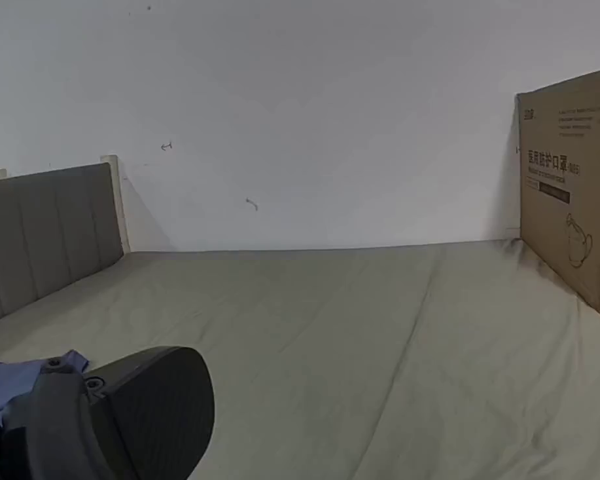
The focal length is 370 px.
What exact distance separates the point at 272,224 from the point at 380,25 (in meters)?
0.765

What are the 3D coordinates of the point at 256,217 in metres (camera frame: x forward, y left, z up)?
(1.324, 0.156, 0.075)

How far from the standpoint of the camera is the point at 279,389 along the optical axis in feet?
1.859

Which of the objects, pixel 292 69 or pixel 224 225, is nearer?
pixel 292 69

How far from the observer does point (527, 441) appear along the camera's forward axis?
1.169 feet

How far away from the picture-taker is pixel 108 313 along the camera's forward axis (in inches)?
35.25

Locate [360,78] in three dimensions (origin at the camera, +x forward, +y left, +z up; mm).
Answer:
(1106, -176, 517)

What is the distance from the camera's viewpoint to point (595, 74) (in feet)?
1.620

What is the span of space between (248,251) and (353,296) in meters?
0.581

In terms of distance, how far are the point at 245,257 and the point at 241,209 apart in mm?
175

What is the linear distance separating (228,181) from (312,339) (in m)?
0.776

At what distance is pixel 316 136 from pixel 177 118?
1.761ft

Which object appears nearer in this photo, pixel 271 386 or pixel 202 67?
pixel 271 386

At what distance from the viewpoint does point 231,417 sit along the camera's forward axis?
1.681 feet

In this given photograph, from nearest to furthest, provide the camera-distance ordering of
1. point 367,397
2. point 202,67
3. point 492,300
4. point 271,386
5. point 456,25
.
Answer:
point 367,397 < point 271,386 < point 492,300 < point 456,25 < point 202,67

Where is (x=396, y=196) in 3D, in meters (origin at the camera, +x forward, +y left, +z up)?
(1.182, -0.313, 0.142)

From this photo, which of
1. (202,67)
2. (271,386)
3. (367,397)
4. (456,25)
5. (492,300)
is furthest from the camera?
(202,67)

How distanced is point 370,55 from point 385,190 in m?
0.450

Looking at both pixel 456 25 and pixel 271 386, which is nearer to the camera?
pixel 271 386

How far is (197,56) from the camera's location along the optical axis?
122.8cm

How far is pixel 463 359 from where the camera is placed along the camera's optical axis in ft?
1.817

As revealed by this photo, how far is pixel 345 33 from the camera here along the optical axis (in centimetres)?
107.7

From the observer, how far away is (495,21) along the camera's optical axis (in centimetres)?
93.2
